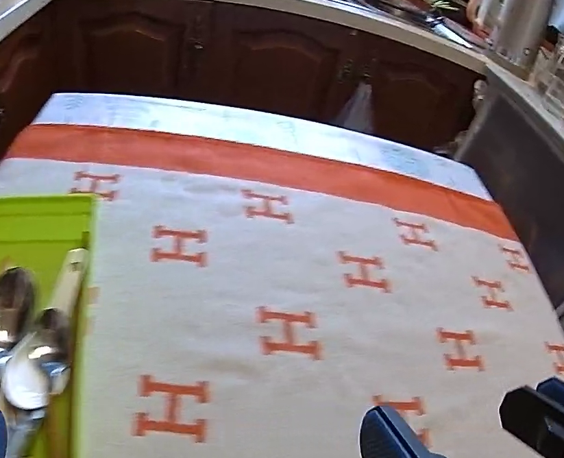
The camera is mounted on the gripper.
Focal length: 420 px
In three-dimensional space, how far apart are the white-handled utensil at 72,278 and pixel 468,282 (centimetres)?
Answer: Straight line: 40.1 cm.
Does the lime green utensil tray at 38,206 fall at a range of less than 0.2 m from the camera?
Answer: nope
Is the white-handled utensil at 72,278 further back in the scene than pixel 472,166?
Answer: nope
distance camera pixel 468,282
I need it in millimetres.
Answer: I'd estimate 442 mm.
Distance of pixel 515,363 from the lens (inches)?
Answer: Looks like 14.9 in.
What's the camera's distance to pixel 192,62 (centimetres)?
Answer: Estimated at 93.1 cm.
